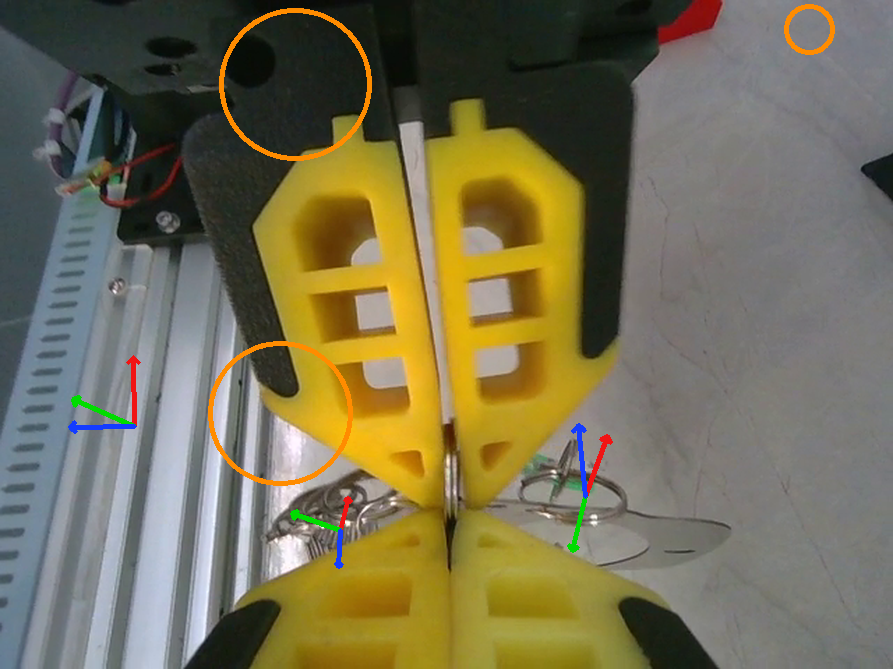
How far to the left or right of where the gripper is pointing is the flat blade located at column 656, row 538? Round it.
Right by 10 cm
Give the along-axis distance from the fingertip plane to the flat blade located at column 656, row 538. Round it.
Approximately 12 cm
